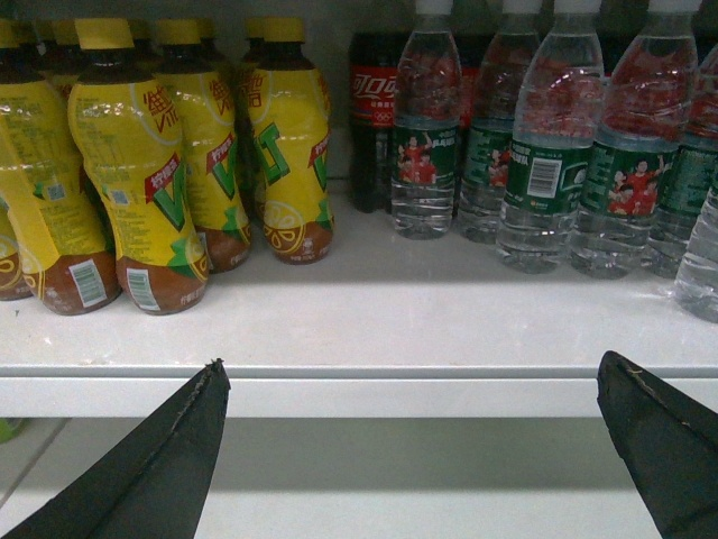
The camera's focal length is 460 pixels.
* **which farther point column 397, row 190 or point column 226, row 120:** Point column 397, row 190
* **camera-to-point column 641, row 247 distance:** 39.5 cm
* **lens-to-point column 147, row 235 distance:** 31.7 cm
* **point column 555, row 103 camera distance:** 34.4 cm
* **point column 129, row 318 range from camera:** 35.2 cm
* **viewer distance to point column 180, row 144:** 31.5 cm
